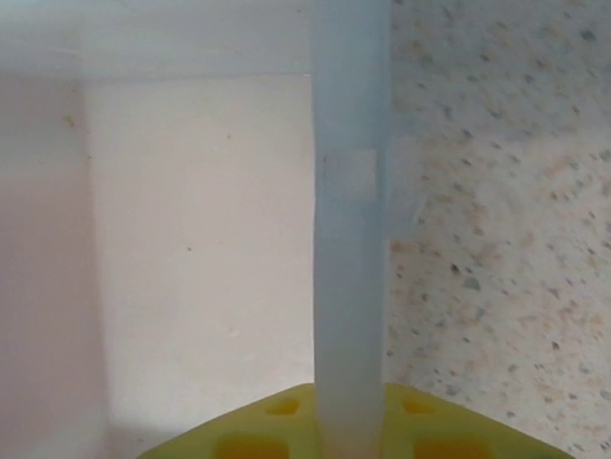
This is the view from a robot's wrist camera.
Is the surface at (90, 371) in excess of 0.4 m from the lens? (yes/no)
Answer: No
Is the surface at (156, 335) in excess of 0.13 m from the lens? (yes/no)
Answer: Yes
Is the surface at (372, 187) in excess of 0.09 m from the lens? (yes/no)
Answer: No
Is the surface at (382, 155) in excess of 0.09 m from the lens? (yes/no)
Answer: No
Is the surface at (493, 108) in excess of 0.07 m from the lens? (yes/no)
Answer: Yes
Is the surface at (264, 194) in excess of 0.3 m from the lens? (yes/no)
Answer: No
